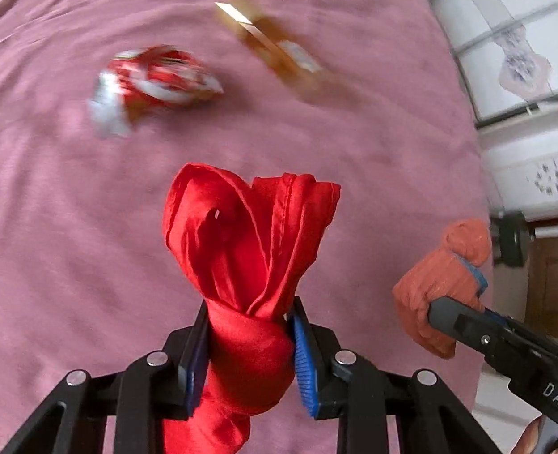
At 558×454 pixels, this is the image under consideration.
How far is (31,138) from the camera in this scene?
13.0cm

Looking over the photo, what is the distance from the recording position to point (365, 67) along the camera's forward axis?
0.846 feet

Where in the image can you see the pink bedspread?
(4, 254)

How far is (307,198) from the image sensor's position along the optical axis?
0.333 ft

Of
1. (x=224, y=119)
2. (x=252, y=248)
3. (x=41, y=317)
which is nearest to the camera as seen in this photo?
(x=252, y=248)

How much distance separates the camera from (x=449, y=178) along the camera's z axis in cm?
29.7

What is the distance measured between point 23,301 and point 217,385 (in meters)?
0.149

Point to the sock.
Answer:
(442, 280)

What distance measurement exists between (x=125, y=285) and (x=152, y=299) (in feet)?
0.065

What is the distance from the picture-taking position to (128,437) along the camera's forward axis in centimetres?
4.1

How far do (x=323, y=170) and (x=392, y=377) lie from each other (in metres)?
0.170

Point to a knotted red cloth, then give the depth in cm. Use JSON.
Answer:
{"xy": [246, 254], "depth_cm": 10.0}

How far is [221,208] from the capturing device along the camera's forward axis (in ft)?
0.320

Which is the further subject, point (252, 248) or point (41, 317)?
point (41, 317)

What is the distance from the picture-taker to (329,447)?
19.3 cm

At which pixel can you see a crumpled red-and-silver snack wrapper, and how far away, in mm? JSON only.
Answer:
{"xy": [152, 83], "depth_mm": 148}

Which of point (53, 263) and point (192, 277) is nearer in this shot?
point (192, 277)

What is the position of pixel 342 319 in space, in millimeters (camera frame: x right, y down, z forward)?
(52, 73, 208)

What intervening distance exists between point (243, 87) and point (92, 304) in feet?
0.635

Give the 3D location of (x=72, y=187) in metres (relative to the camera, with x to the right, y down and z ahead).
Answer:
(-0.135, -0.028, 0.142)

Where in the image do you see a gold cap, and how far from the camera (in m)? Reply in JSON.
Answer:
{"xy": [244, 11], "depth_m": 0.184}

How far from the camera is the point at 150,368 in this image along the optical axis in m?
0.066
